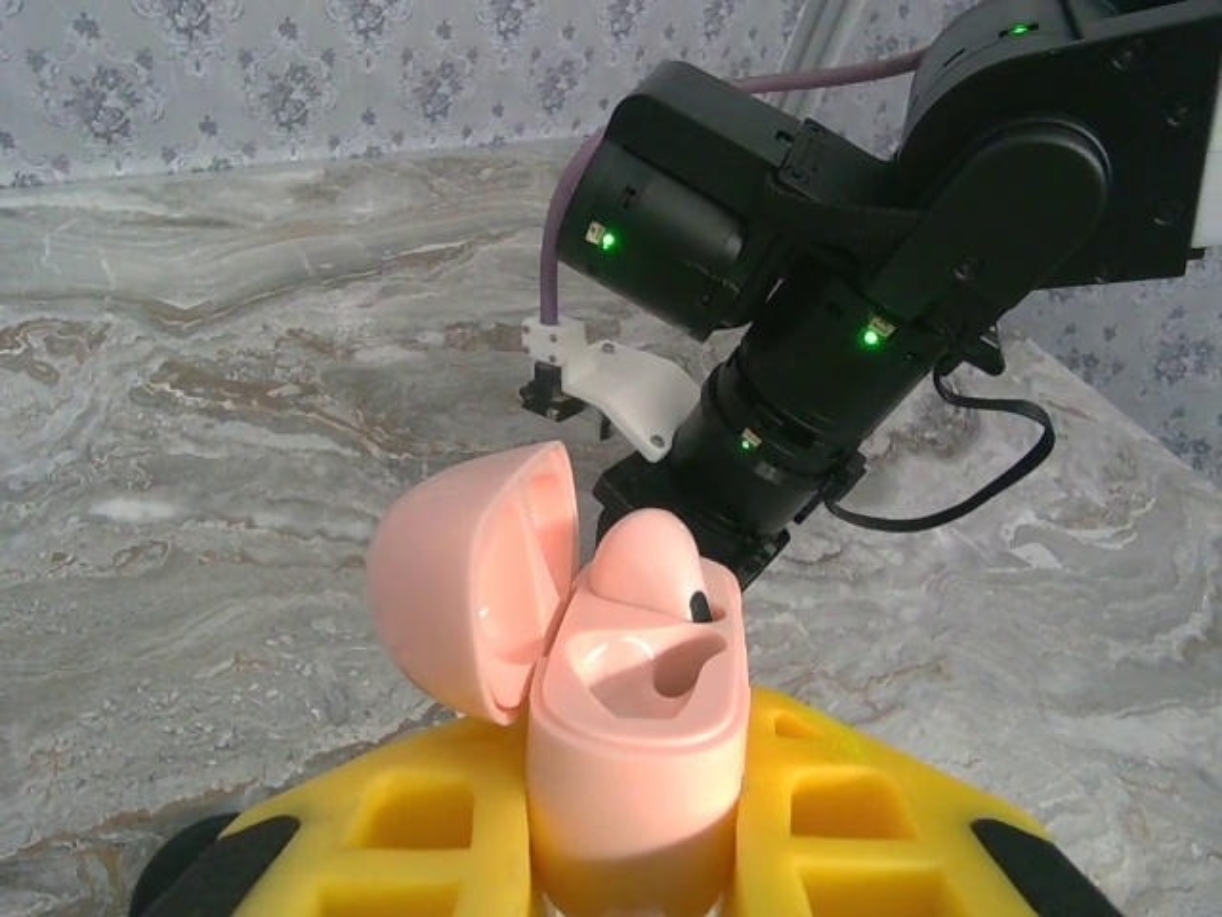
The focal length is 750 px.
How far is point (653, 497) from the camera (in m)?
0.28
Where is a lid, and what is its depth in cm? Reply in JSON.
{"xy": [472, 554], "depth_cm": 6.5}
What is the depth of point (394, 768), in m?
0.07
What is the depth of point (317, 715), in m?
0.30
